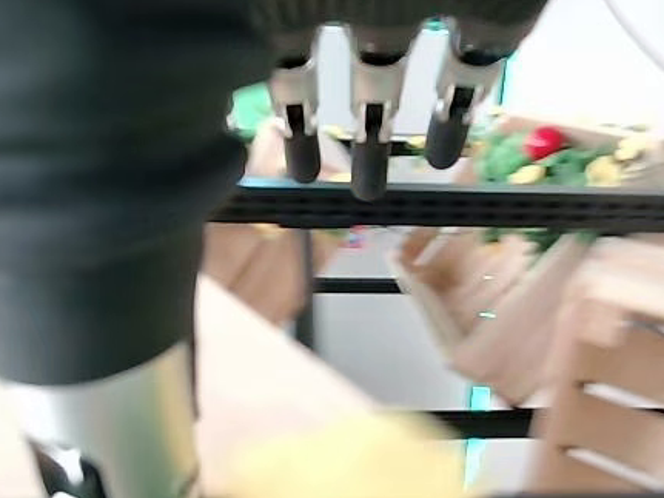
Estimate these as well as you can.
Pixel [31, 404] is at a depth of 6 centimeters.
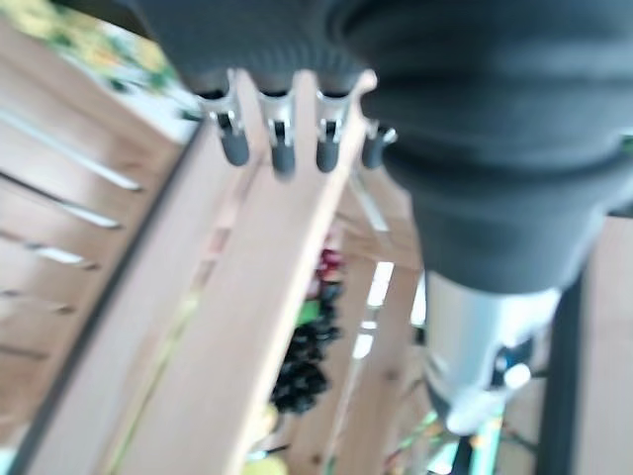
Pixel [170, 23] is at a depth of 7 centimeters.
